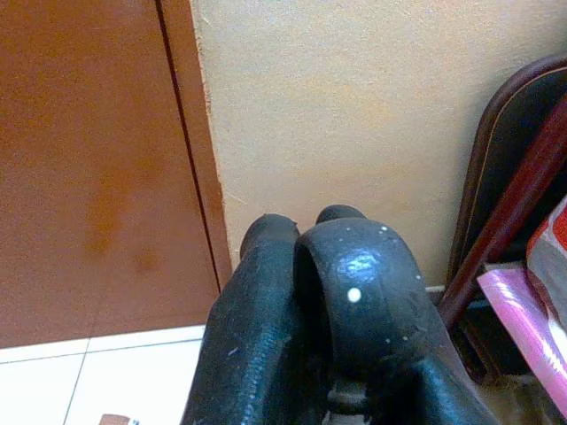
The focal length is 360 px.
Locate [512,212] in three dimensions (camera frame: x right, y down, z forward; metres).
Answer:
(0.344, 0.008, 0.542)

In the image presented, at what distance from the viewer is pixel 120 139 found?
527mm

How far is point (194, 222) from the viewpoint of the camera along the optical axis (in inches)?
25.94

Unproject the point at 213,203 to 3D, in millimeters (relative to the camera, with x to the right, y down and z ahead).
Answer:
(-125, -8, 623)

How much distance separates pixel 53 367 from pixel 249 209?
623 mm

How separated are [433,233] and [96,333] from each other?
810 millimetres

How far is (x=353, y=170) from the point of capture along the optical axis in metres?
0.601

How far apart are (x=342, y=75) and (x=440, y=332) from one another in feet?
1.553

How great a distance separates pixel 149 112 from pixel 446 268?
69.1 centimetres

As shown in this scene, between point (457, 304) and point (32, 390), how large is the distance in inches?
36.50

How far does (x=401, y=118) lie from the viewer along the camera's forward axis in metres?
0.545

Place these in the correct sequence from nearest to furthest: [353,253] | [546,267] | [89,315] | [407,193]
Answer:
[353,253] < [546,267] < [407,193] < [89,315]

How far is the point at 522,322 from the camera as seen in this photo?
52.6cm

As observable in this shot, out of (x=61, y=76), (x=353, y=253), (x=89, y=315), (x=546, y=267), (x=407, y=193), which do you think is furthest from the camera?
(x=89, y=315)

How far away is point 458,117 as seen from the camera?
554mm

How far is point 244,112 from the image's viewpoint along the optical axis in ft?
1.686

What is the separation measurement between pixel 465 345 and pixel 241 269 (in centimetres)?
86.7

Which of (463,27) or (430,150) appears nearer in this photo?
(463,27)

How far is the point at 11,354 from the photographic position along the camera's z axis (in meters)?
0.845

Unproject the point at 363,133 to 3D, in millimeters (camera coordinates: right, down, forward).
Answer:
(121, -115, 555)

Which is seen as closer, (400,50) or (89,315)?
(400,50)

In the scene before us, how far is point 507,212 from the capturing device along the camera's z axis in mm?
549
